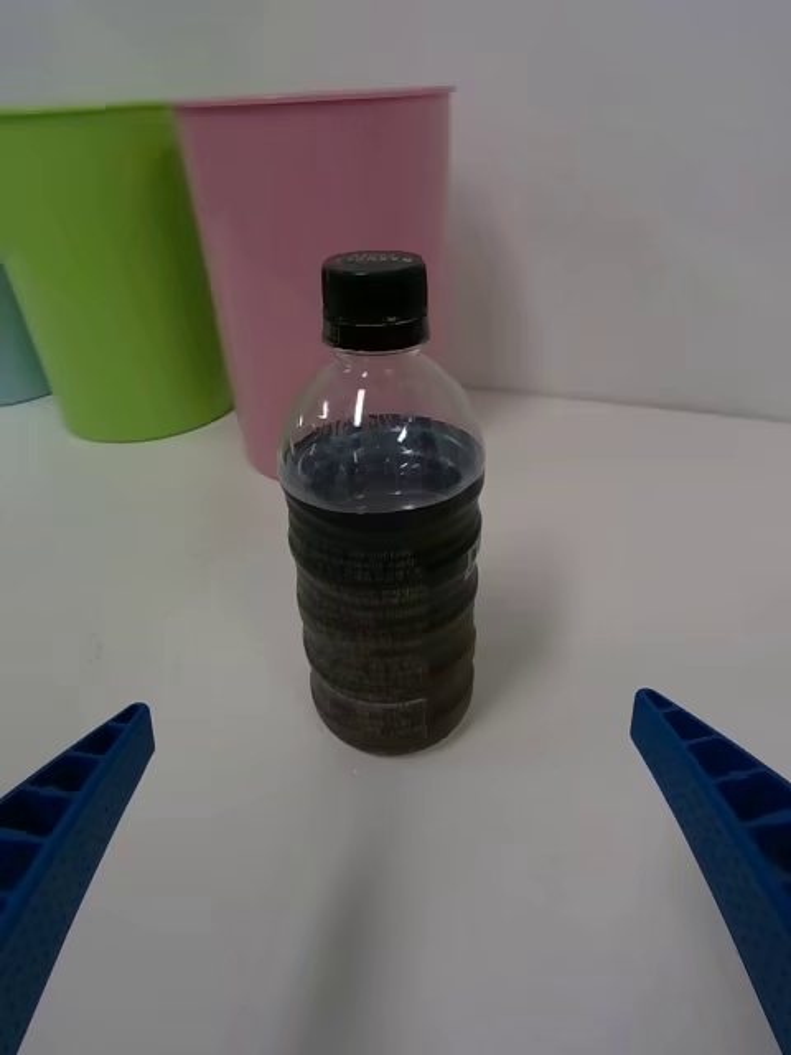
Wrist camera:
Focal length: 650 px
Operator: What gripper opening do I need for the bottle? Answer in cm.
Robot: 6.2 centimetres
